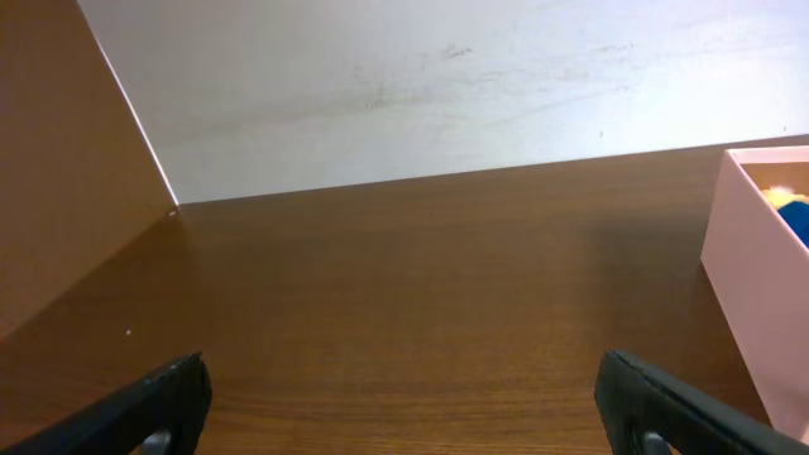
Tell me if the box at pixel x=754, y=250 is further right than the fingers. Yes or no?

yes

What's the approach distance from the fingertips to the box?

15.6 centimeters

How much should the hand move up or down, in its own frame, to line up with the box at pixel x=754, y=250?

down by 5.4 centimeters

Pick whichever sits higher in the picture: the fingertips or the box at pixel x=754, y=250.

the box at pixel x=754, y=250

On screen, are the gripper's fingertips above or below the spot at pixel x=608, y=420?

above

